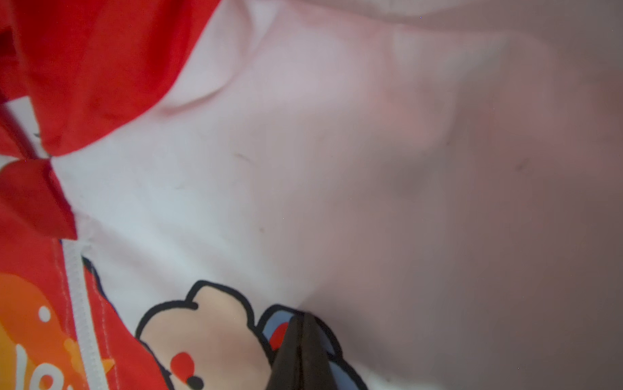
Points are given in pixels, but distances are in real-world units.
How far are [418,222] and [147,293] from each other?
12.0 cm

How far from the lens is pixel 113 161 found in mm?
99

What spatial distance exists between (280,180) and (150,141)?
5.8cm

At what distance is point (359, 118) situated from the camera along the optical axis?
3.23 inches

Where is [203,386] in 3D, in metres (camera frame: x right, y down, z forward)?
(-0.049, 0.080, 0.100)

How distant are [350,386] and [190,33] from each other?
144 millimetres

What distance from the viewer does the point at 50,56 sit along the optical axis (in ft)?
0.321

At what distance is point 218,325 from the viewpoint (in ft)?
0.324

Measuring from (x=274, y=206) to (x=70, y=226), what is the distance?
103mm

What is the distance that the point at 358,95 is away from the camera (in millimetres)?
81

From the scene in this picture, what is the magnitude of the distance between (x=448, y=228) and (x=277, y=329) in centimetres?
7.6

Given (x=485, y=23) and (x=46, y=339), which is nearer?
(x=485, y=23)

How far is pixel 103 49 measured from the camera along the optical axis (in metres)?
0.092

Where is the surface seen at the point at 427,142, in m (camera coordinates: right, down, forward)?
(0.039, -0.017, 0.079)

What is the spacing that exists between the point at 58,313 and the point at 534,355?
21.4 centimetres

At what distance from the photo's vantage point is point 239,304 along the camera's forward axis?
97 mm

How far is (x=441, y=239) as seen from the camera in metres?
0.083

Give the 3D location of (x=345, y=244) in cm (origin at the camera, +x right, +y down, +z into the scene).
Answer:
(1.3, 1.8, 8.8)

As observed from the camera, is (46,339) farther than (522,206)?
Yes

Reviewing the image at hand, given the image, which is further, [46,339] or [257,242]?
[46,339]

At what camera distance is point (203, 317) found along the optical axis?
0.327 feet
